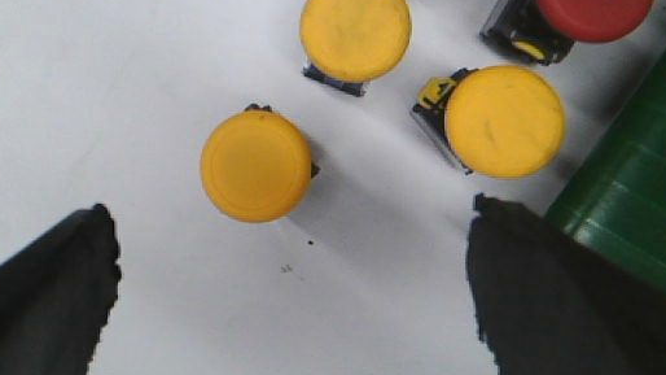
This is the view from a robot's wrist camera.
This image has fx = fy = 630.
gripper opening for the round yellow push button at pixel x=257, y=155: 37 mm
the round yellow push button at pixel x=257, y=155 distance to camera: 215 mm
